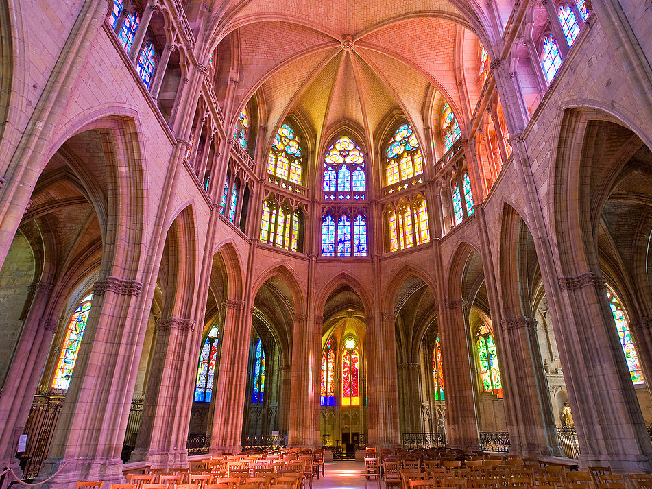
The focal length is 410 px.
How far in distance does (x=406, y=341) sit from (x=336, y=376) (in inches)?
292

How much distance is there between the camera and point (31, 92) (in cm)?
789

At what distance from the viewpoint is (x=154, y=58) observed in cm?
1427

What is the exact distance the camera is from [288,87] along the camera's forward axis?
25.2m

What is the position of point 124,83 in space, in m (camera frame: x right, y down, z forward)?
(-5.33, -4.27, 11.10)

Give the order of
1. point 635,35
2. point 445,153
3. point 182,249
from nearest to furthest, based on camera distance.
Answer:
point 635,35
point 182,249
point 445,153

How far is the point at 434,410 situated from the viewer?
102ft

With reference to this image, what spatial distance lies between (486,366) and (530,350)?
52.0ft

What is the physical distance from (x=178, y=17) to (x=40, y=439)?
59.6 ft

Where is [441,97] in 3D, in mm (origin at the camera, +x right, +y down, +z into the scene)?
(6968, -8890, 24472)

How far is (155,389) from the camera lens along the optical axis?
14805mm

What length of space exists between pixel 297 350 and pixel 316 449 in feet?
16.7

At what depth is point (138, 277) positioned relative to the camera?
11.8 metres

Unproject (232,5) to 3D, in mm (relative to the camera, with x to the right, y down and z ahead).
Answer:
(-3941, -10129, 17618)

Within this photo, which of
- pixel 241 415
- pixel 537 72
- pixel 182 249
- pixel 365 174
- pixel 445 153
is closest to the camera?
pixel 537 72

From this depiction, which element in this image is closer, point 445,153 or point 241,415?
point 241,415

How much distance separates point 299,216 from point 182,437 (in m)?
14.7

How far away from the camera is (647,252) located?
16891mm

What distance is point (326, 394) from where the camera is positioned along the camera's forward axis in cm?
3323

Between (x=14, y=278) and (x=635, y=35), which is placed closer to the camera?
(x=635, y=35)

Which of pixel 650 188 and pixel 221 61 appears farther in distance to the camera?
pixel 221 61

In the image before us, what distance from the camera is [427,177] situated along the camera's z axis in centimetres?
2355

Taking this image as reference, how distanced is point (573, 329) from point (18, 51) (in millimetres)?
13735
